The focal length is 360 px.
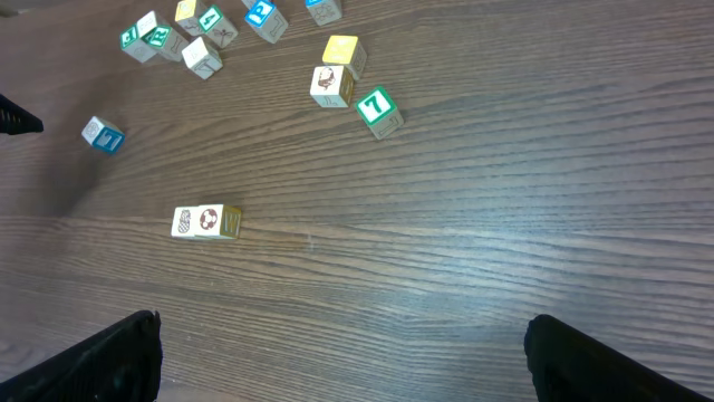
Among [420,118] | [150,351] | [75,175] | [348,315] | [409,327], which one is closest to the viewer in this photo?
[150,351]

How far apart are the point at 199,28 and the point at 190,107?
0.107 m

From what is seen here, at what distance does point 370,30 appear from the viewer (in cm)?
37.4

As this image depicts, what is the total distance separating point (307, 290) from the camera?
32.7 centimetres

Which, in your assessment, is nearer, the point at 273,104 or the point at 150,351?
the point at 150,351

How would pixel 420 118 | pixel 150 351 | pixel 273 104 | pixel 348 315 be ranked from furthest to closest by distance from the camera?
pixel 273 104 > pixel 420 118 > pixel 348 315 > pixel 150 351

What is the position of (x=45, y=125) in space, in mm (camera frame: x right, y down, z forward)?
(-471, -112, 547)

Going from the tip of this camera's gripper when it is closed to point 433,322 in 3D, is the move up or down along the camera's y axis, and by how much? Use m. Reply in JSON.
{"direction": "down", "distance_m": 0.062}

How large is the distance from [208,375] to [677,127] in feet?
1.443

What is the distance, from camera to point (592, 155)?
0.893 ft

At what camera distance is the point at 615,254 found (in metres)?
0.252

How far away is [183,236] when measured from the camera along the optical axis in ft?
1.168

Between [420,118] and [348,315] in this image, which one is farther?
[420,118]

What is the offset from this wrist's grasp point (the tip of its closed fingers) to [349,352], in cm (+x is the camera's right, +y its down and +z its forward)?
(-0.3, 9.2, 20.5)

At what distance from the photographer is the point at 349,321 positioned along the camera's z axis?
1.006 feet

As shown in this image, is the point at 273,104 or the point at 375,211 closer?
the point at 375,211

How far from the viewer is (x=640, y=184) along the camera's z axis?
10.11 inches

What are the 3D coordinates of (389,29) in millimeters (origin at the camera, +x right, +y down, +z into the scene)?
(37, -172, 366)

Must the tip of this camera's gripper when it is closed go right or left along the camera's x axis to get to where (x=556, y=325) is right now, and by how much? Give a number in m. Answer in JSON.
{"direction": "right", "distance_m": 0.049}

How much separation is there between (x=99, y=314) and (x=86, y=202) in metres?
0.151

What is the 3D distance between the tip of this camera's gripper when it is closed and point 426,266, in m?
0.211

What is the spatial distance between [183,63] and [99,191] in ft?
0.649

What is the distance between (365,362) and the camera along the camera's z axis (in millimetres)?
294

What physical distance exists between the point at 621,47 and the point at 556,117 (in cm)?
7.5

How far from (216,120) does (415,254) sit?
27.8 cm

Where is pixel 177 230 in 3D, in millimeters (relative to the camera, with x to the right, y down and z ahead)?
(-175, 31, 360)

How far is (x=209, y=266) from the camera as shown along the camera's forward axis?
0.372 meters
